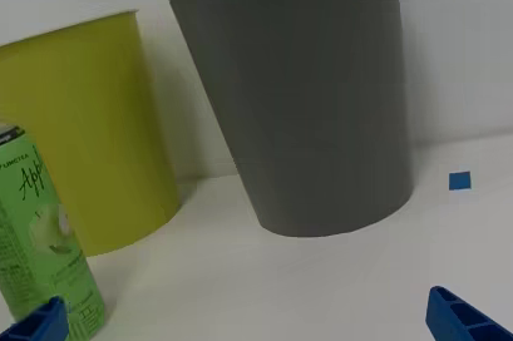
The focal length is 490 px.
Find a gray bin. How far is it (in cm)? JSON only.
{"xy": [306, 78], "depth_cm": 37.1}
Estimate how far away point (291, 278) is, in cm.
37.8
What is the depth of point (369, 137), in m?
0.398
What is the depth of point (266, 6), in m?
0.348
